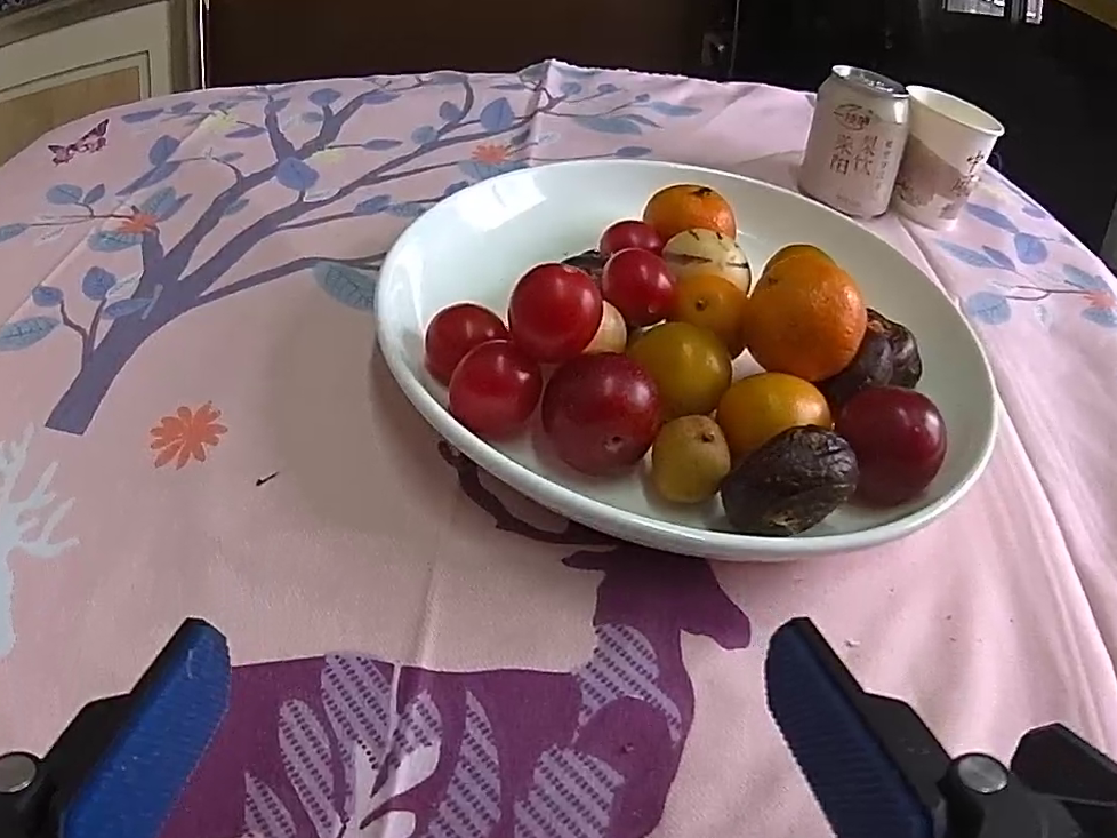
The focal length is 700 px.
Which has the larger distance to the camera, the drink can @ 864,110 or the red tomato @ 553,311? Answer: the drink can
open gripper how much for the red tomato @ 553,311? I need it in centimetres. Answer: 2.9 cm
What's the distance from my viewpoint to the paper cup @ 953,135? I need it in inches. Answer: 13.6 in
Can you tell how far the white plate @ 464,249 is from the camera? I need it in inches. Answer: 12.2 in
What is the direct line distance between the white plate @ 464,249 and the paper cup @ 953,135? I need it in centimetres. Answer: 32.3 cm
